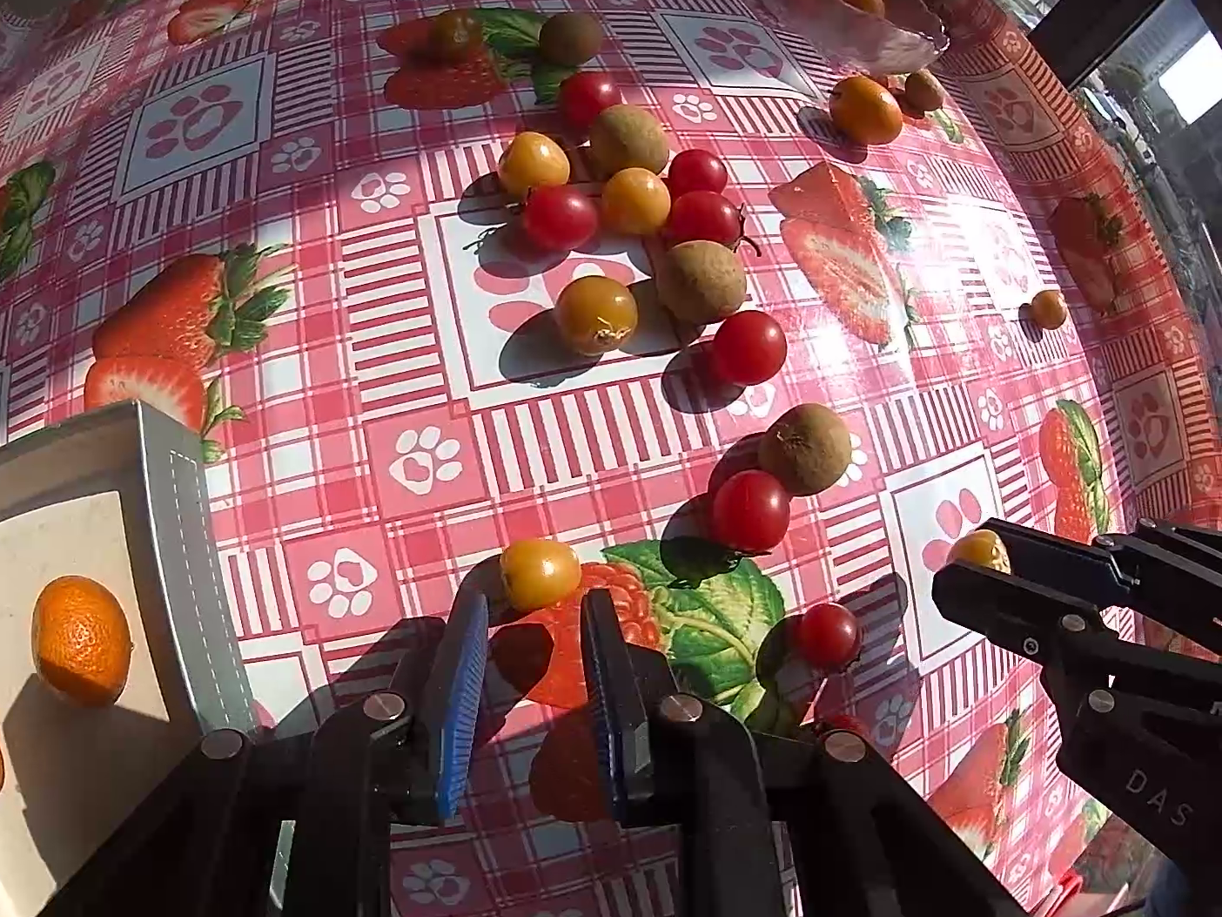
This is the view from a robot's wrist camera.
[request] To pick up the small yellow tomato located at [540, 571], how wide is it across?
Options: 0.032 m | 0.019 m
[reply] 0.019 m
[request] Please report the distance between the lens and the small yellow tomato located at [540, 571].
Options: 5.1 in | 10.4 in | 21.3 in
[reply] 5.1 in
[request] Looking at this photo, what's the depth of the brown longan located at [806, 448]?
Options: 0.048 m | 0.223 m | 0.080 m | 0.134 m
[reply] 0.134 m
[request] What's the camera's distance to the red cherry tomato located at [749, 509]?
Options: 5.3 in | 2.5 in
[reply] 5.3 in
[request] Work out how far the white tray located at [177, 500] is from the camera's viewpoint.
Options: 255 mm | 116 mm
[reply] 116 mm
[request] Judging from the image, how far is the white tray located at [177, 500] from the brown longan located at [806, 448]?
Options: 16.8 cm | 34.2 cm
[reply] 16.8 cm
